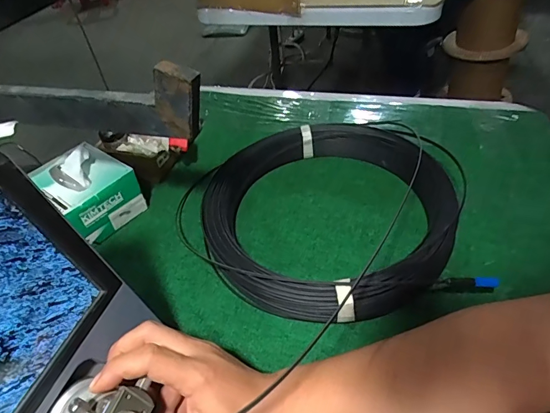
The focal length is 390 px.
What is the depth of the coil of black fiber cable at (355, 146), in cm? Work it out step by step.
Endpoints: (201, 221), (457, 221)
Real size ≈ 32.5 cm
Apparent size = 457 − 201 = 256 px
Depth = focal length × real size ÷ apparent size = 390 × 32.5 ÷ 256 = 49.5 cm
